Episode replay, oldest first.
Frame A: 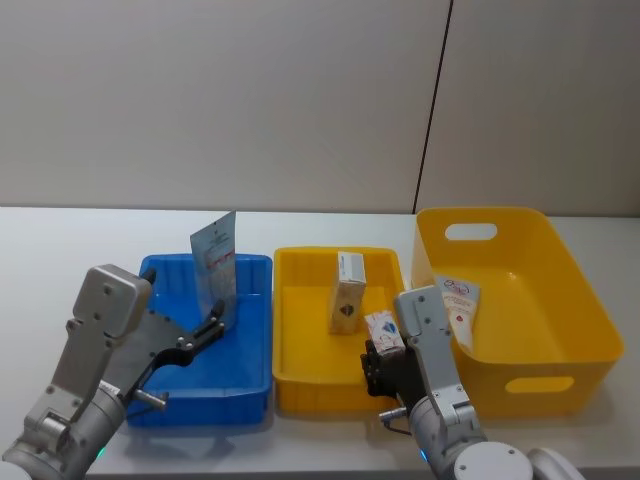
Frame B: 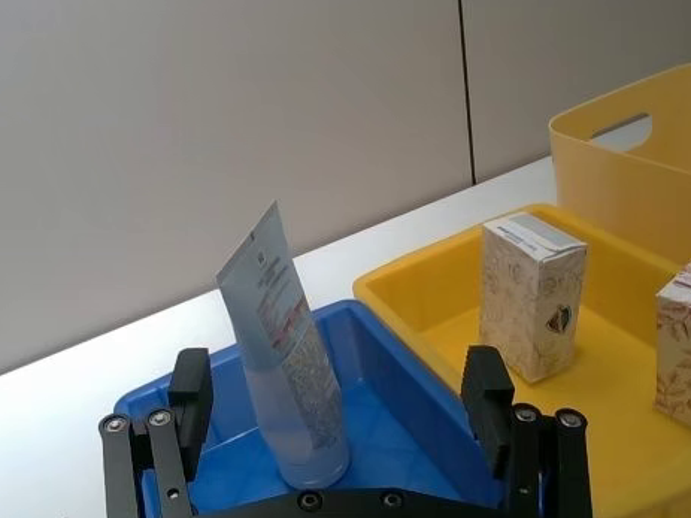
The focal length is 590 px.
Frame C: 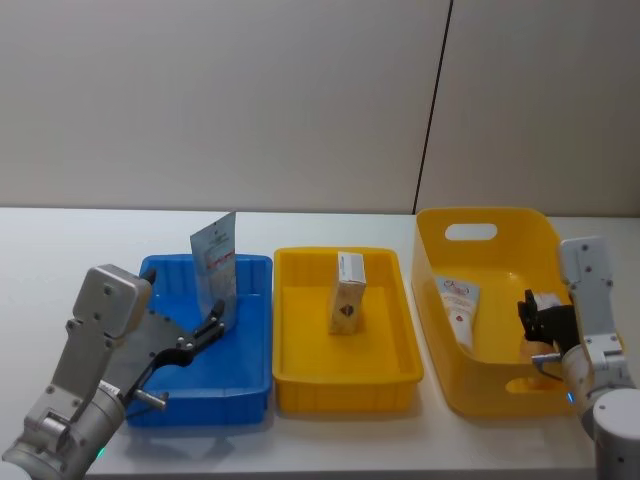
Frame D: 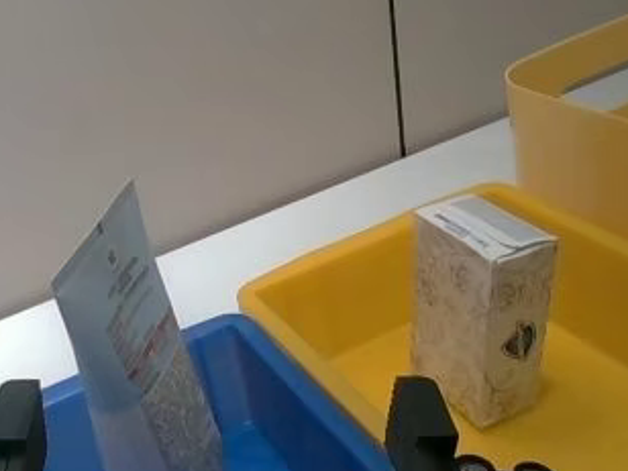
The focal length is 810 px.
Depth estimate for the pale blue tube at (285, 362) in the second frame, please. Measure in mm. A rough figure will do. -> 287
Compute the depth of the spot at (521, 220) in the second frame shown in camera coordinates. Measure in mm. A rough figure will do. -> 375
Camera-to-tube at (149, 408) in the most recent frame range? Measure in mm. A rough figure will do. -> 278
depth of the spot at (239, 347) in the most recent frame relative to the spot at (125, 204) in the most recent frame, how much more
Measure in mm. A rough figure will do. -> 118
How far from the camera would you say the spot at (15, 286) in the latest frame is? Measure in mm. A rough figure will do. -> 528
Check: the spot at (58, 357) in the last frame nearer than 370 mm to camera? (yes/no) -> no
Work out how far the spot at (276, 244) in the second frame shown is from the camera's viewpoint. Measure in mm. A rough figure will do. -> 288
